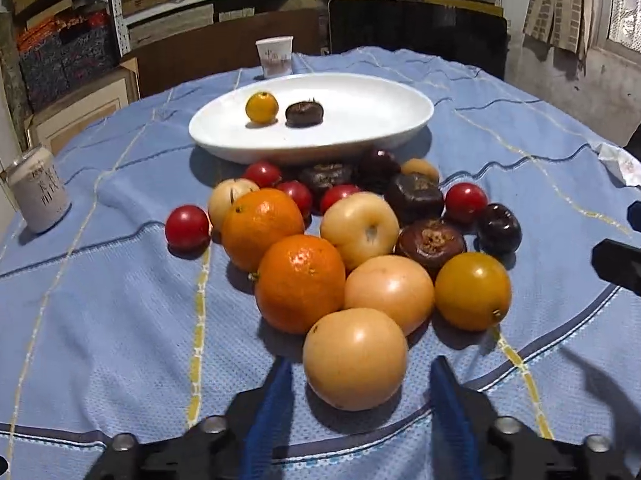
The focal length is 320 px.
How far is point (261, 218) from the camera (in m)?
0.154
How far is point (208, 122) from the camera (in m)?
0.288
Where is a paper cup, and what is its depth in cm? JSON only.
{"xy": [275, 50], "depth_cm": 46.5}
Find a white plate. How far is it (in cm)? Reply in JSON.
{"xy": [368, 112], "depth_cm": 33.9}
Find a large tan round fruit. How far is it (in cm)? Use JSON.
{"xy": [357, 349], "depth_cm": 10.7}
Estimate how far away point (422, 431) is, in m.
0.117
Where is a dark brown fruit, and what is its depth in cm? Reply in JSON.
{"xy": [415, 196], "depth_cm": 19.8}
